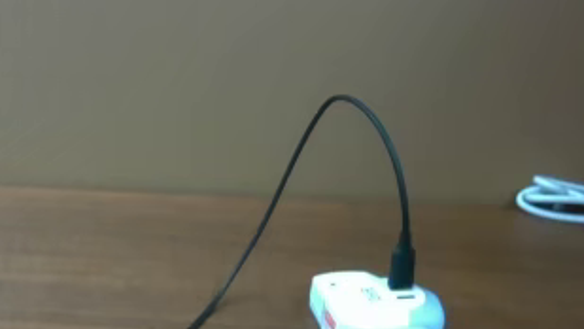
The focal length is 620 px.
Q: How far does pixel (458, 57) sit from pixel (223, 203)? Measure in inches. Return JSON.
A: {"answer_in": 10.5}
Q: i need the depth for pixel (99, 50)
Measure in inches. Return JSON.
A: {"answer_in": 22.9}
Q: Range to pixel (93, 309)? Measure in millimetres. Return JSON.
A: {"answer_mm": 425}
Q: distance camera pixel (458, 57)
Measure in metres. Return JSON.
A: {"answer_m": 0.620}
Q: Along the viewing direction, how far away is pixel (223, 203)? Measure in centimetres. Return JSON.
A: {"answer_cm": 62.0}
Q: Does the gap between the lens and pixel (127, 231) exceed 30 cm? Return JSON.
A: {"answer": true}
